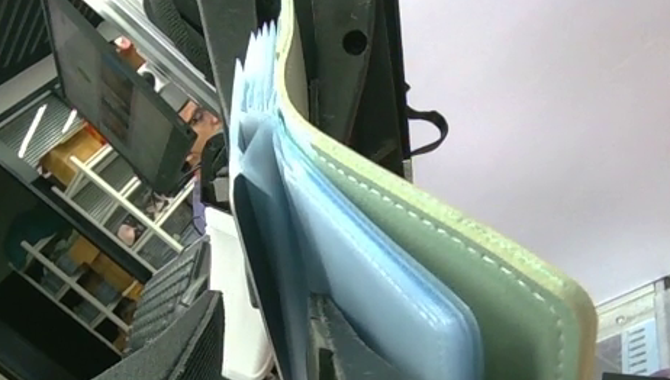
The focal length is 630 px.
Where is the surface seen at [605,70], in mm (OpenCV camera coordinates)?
(250, -110, 603)

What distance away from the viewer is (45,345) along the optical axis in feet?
13.379

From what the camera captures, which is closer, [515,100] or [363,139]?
[363,139]

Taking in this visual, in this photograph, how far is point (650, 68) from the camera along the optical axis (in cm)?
59.1

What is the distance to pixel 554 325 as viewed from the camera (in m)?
0.100

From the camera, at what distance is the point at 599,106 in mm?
625

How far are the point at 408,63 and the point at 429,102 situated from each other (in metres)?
0.049

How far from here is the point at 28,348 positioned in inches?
154.25

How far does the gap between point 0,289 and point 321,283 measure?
460.1cm

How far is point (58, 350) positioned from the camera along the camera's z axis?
13.499 ft

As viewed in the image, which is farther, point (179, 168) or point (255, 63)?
point (179, 168)

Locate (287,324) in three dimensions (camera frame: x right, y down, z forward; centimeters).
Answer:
(-1.2, 3.4, 15.6)

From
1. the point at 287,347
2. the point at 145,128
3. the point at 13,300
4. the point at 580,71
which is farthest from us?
the point at 13,300

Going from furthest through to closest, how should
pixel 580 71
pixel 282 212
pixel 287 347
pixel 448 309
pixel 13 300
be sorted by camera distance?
pixel 13 300
pixel 580 71
pixel 287 347
pixel 282 212
pixel 448 309

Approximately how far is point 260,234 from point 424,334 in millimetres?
55

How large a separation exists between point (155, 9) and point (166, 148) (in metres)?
0.379

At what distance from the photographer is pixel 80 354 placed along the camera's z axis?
4189 mm

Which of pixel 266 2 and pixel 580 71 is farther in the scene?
pixel 580 71

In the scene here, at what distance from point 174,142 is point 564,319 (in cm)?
57.9

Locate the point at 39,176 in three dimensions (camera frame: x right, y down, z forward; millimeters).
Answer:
(-2047, -97, 4197)

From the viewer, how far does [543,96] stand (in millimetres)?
637

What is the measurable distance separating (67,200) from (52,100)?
80.9 cm

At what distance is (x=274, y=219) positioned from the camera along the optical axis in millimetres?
142
